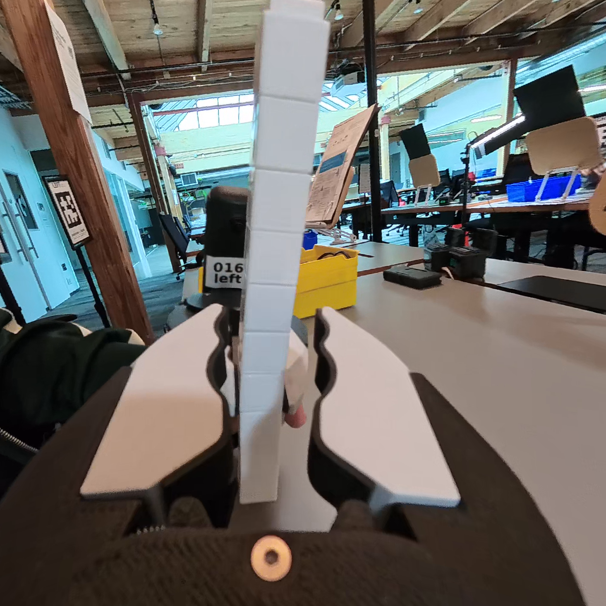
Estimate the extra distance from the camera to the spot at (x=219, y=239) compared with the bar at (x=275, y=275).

That's about 13 cm.

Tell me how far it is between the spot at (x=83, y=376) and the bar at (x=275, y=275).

Straight line: 30 cm.

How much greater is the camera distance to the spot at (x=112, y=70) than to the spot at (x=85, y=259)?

by 330 cm

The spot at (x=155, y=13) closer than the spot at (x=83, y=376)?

Nope

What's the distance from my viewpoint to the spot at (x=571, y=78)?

I'd say 161 cm.

